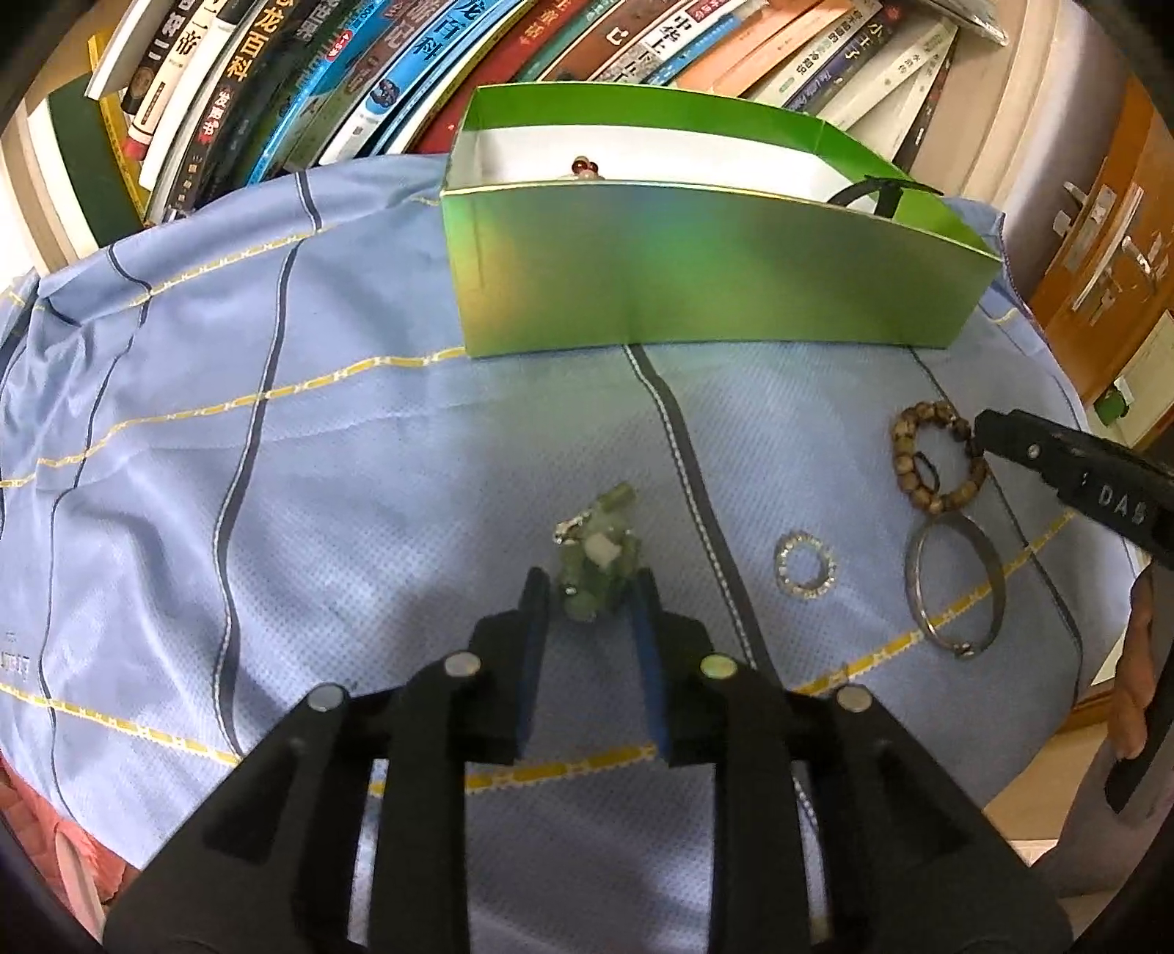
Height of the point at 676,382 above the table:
0.00 meters.
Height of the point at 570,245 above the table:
0.05 meters.
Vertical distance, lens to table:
0.13 meters.
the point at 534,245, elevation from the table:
0.05 meters.
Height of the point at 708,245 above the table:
0.05 meters.
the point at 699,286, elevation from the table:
0.03 meters.
